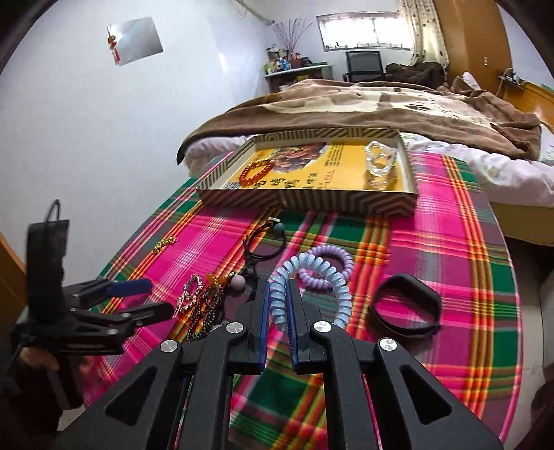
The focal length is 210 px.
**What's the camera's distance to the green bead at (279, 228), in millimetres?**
Approximately 249 millimetres.

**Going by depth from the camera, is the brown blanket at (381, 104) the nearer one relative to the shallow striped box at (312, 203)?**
No

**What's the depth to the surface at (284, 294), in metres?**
I'd estimate 0.12 metres.

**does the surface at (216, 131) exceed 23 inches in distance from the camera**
Yes

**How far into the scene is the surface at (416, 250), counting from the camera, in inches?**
About 7 inches from the camera.

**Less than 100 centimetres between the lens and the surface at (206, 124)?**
Yes

